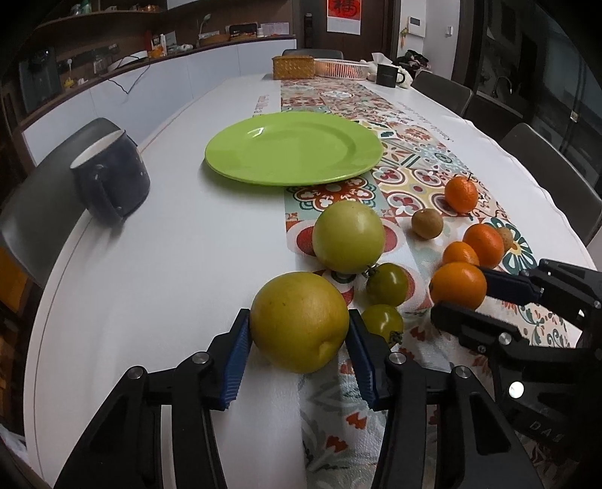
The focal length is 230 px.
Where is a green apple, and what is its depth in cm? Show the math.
Pixel: (348, 236)
Opposite edges: (348, 200), (348, 274)
Apparent size = 274 − 200 = 74 px
Actual size ≈ 4.7 cm
Depth = focal length × actual size ÷ apparent size = 230 × 4.7 ÷ 74 = 14.6 cm
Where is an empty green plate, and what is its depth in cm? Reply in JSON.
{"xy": [294, 149], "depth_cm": 26.9}
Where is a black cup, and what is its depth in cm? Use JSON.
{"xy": [388, 74], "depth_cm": 64.4}
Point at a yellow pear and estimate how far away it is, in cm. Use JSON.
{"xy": [299, 322], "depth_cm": 9.1}
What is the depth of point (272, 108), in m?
0.411
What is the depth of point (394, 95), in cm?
57.8
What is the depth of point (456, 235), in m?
0.184
